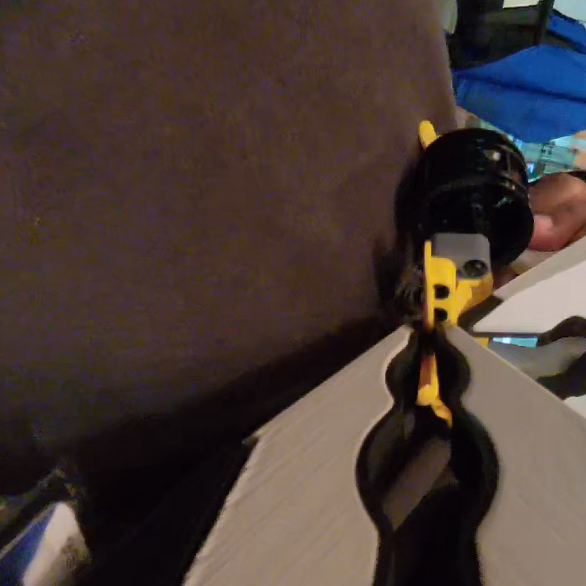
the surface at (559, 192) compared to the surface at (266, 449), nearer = The surface at (266, 449).
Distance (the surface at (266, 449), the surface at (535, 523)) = 4.3 cm.
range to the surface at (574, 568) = 6.4 cm.
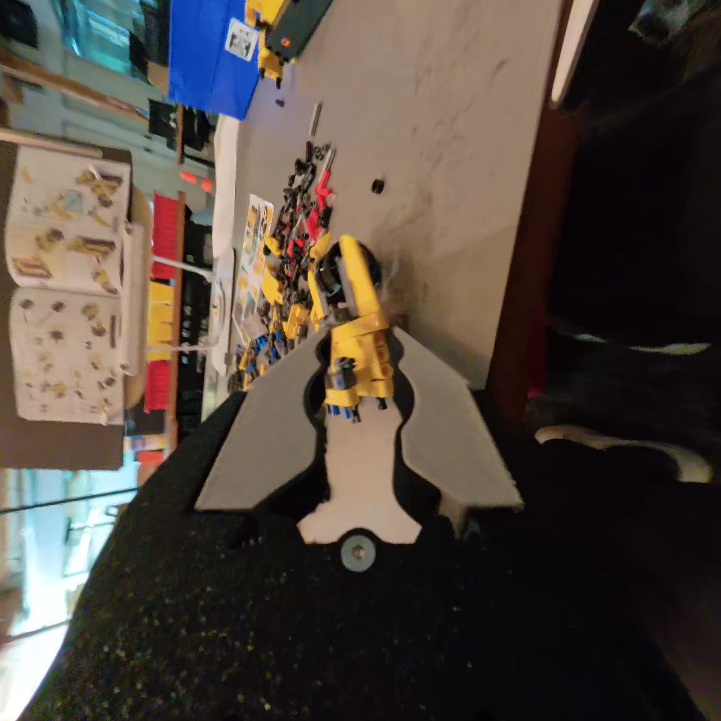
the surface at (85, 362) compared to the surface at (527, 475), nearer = The surface at (527, 475).
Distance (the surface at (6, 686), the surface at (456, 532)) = 774.6 cm.
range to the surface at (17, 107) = 439.4 cm.
